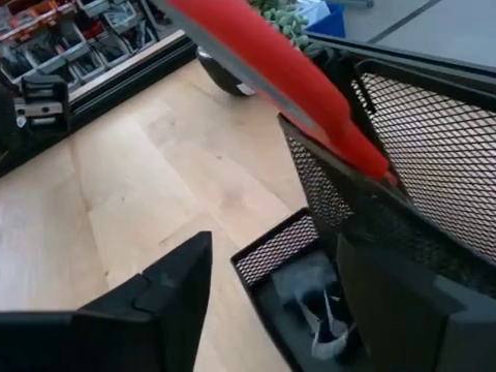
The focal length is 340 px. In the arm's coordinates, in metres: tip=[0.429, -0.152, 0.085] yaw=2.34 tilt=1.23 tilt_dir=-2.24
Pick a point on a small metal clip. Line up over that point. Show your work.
Small metal clip: pixel (324, 309)
Where the gripper would land: (321, 340)
Offset right in the picture ≈ 0.004 m
Offset up in the picture ≈ 0.017 m
Picture right, in the arm's axes = (cos(yaw), sin(yaw)) = (cos(2.34), sin(2.34)) = (-0.696, 0.718)
Picture up, in the arm's axes = (-sin(yaw), cos(yaw)) = (-0.718, -0.696)
Move = offset right * picture right + offset up * picture up = 0.004 * (-0.696, 0.718) + 0.017 * (-0.718, -0.696) = (-0.015, -0.009) m
Goal = tip + move = (0.429, -0.152) + (-0.015, -0.009) = (0.414, -0.161) m
Distance to move = sqrt((-0.015)^2 + (-0.009)^2) = 0.017 m
Already lined up (within 0.02 m)? 0.017 < 0.02, so yes
